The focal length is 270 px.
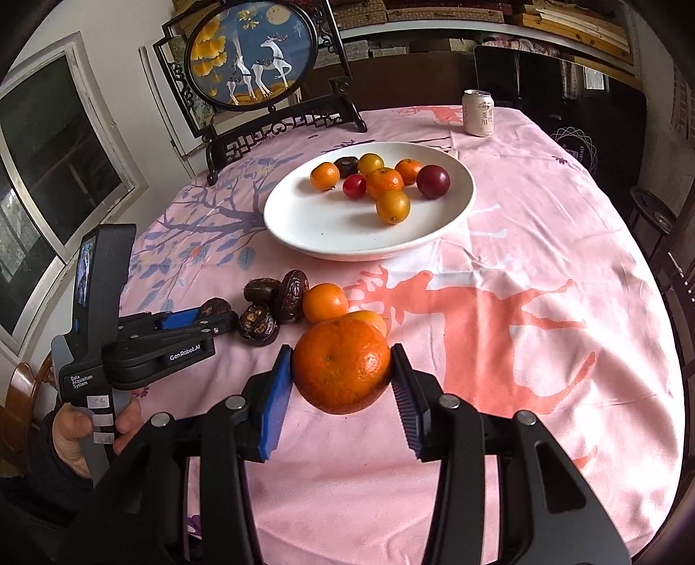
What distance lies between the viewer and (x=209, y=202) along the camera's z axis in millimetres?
483

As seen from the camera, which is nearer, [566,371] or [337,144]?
[566,371]

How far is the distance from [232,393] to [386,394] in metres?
0.129

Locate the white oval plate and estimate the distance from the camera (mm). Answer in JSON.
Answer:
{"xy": [330, 230], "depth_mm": 301}

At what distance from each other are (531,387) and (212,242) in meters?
0.421

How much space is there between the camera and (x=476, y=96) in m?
0.364

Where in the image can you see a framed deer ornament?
(256, 57)

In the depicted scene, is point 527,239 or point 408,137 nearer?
point 527,239

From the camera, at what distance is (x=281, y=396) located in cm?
9.5

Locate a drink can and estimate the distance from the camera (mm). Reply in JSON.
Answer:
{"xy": [478, 113], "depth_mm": 382}

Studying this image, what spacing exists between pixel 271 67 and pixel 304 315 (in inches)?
22.56

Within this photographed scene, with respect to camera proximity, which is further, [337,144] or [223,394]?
[337,144]

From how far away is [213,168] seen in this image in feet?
1.811

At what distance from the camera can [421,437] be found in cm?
6.9

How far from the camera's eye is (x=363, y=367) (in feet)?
0.342

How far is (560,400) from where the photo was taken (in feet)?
0.433

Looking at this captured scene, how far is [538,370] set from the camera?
0.498ft

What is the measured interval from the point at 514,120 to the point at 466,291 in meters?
0.549

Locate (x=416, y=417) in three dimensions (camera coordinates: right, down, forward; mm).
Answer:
(23, 42, 74)

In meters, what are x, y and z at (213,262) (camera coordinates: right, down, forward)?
(-0.175, -0.029, 0.330)

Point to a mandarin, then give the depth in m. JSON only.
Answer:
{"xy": [341, 363], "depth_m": 0.104}
